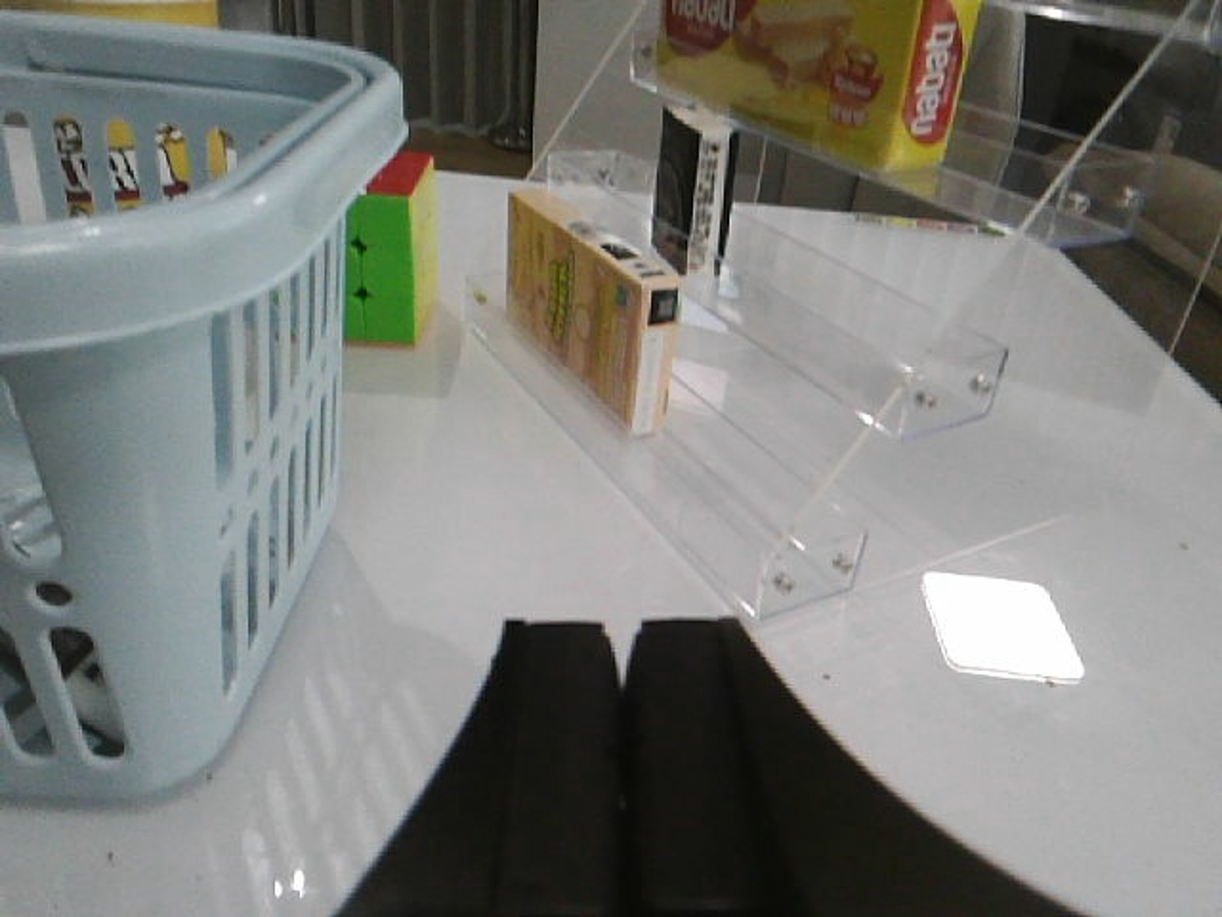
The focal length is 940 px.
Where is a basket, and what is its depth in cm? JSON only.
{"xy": [172, 319], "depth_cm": 18.4}
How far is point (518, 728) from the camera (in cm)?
8.9
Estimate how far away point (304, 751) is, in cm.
30.9
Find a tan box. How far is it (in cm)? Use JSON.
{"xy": [592, 297], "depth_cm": 49.1}
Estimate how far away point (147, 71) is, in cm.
34.7
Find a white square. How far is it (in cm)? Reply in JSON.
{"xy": [999, 629], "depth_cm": 38.9}
